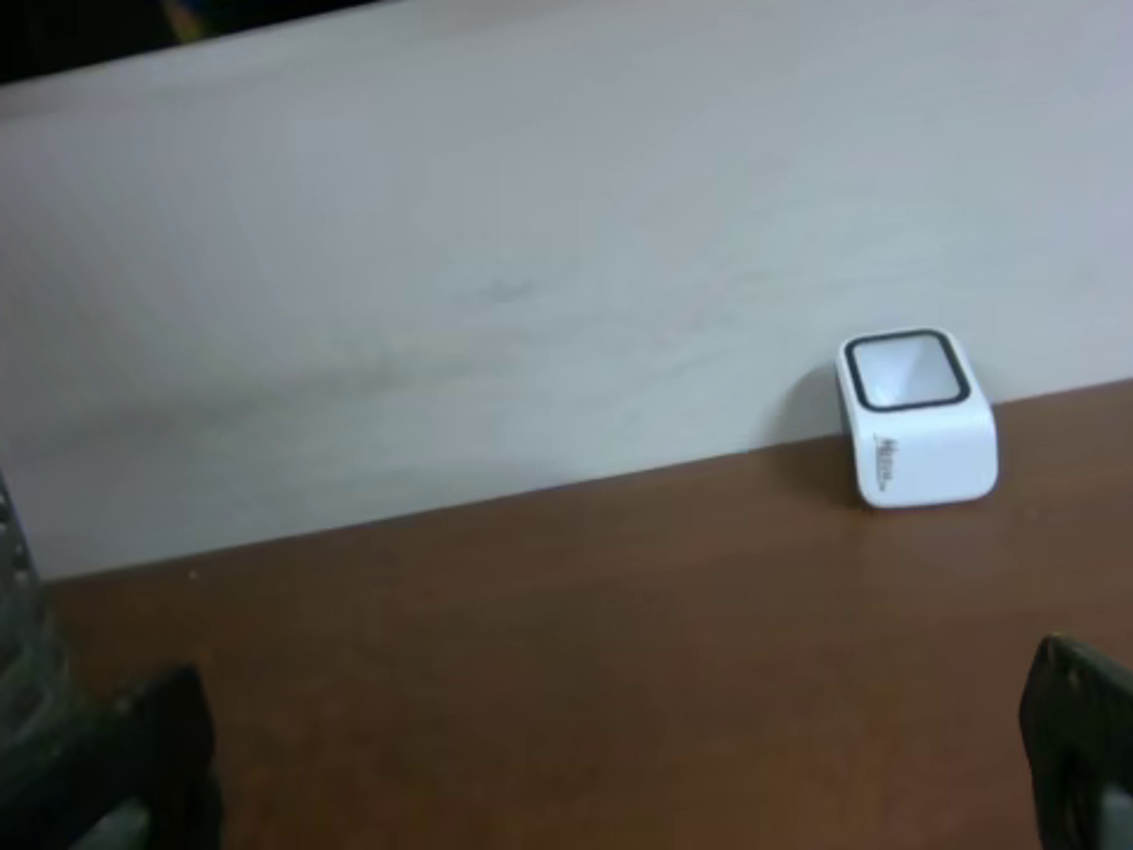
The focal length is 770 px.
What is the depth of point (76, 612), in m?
0.62
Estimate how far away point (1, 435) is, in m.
0.64
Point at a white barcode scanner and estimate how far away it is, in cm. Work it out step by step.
Pixel: (919, 416)
Endpoints: (850, 430), (987, 404)
Size in pixels = sqrt((987 - 850)^2 + (430 - 404)^2) = 139 px
Physical size: about 9.0 cm
Distance = focal length * physical size / size in pixels = 770 * 9.0 / 139 = 49.9 cm
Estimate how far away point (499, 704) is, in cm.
42.3
